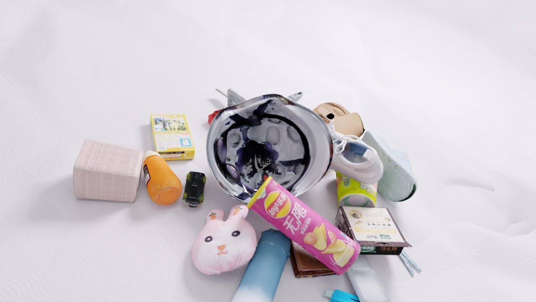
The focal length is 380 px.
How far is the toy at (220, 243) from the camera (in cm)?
71.3
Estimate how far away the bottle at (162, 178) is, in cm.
79.7
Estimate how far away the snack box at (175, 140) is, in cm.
91.2
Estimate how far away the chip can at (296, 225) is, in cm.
70.6
